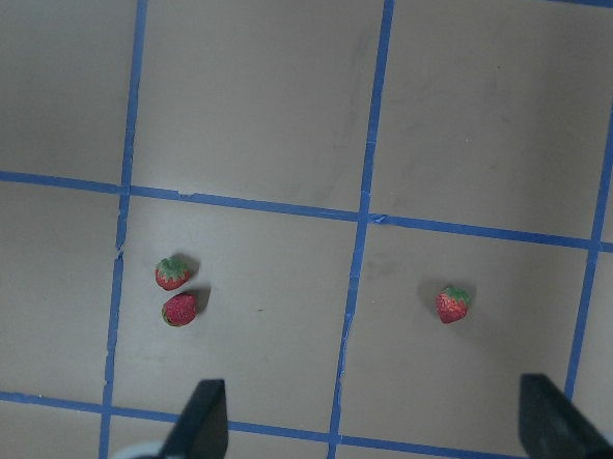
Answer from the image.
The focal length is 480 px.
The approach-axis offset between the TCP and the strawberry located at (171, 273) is 30.5 centimetres.
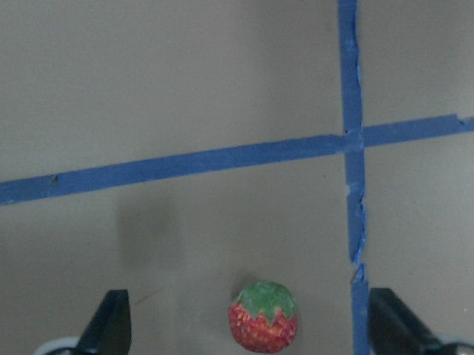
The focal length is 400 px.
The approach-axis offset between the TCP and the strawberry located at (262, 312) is 1.4 centimetres.
